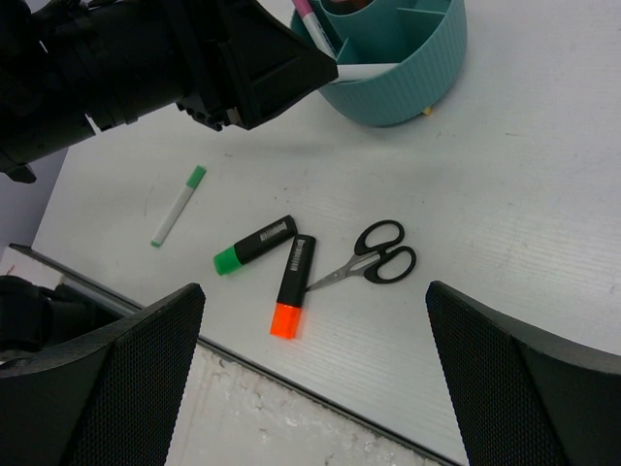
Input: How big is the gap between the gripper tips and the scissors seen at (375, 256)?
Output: 0.217 meters.
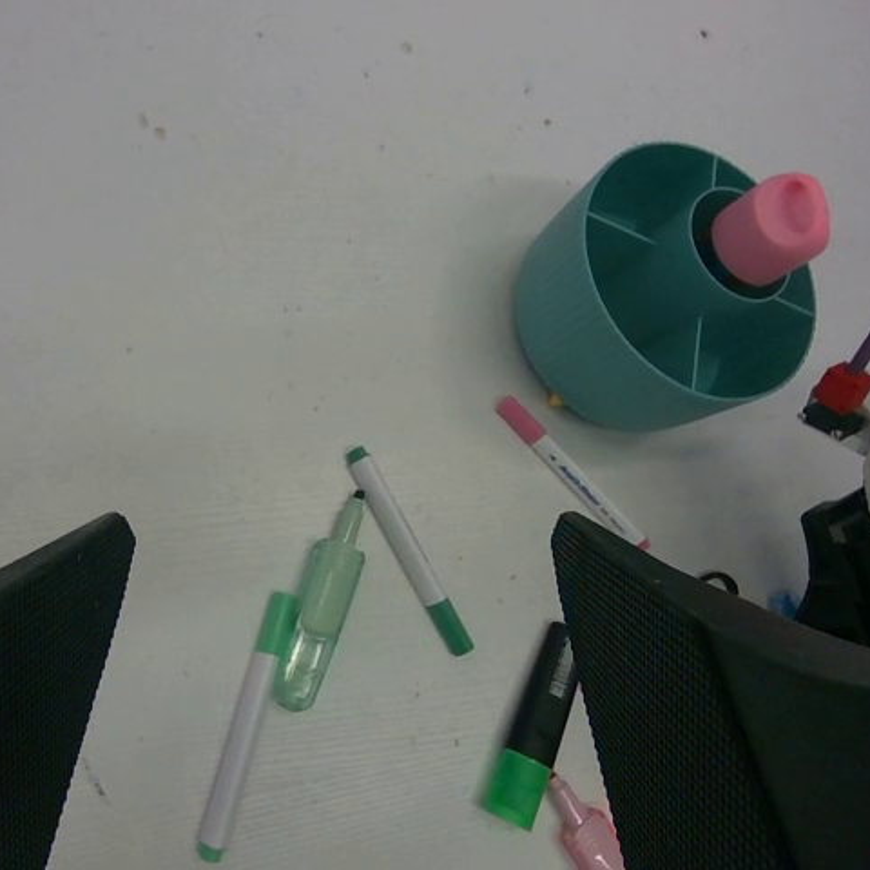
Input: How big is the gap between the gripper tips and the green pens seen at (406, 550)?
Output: 0.232 meters.
